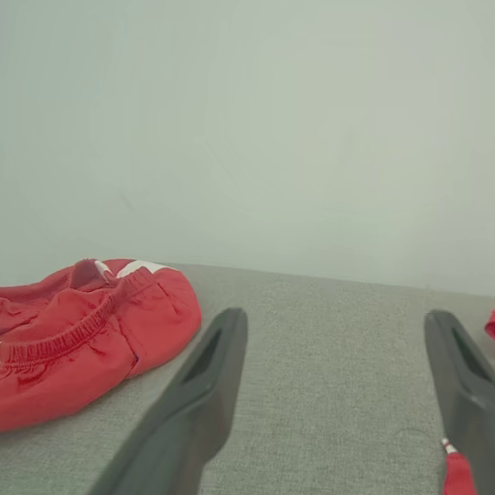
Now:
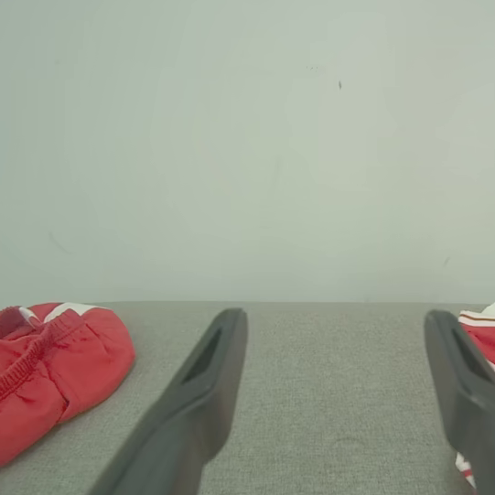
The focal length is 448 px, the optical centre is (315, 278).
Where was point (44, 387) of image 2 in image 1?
[115, 341]
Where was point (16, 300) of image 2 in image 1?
[92, 252]
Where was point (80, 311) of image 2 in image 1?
[153, 270]
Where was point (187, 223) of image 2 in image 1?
[255, 191]
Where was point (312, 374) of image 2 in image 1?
[377, 357]
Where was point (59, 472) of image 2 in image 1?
[123, 426]
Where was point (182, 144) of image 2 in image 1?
[258, 109]
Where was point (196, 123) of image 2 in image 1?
[273, 89]
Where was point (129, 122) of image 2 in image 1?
[207, 84]
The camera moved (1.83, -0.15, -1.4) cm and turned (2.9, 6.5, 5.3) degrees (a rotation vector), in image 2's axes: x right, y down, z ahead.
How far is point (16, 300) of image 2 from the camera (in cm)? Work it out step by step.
Match in image 1: (92, 252)
Lens distortion: small
With the camera's turn undone = (92, 252) rotated by (-2.9, -6.5, -5.3) degrees = (24, 298)
Shift in x = 24 - 16 = 8 px, too small to triangulate
Depth ~ 68.0 cm
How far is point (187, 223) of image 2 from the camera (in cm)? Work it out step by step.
Match in image 1: (255, 191)
Lens distortion: small
With the camera's turn undone = (255, 191) rotated by (-2.9, -6.5, -5.3) degrees = (196, 221)
Shift in x = 196 - 187 = 9 px, too small to triangulate
Depth ~ 65.4 cm
